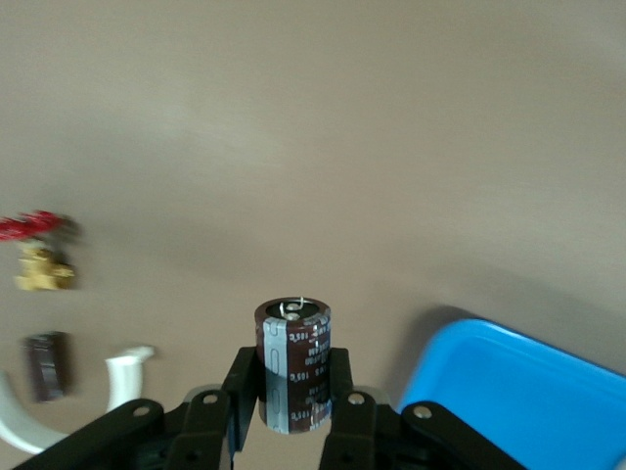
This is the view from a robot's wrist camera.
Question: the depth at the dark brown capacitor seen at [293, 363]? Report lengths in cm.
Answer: 13.7cm.

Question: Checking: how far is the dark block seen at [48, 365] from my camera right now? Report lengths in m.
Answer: 0.361m.

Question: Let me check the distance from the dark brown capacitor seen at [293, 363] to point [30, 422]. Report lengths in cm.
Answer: 41.2cm.

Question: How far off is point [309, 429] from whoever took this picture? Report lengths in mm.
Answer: 145mm.

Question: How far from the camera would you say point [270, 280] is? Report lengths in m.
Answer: 0.347m.

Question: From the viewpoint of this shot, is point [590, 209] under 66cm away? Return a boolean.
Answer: True

